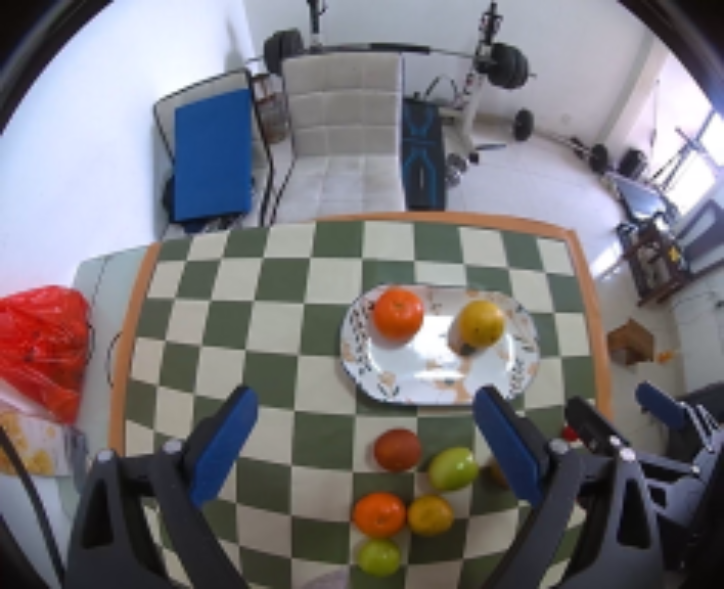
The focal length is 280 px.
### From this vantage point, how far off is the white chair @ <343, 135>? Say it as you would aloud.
eighty-eight centimetres

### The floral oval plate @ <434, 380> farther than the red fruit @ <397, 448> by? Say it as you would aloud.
seven centimetres

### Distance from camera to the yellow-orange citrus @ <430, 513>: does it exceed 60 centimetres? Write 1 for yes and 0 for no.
0

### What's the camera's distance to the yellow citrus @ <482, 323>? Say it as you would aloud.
thirty-two centimetres

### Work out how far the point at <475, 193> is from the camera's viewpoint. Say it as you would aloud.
one hundred forty-six centimetres

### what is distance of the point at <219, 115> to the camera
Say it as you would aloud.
sixty-six centimetres

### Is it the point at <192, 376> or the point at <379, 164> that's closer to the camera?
the point at <192, 376>

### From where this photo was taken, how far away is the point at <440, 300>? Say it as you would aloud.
thirty-eight centimetres

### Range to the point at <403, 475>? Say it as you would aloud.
thirty-one centimetres

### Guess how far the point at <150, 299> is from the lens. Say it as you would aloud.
forty-one centimetres

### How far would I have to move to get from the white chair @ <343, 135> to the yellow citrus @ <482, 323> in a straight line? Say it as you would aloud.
eighty-nine centimetres

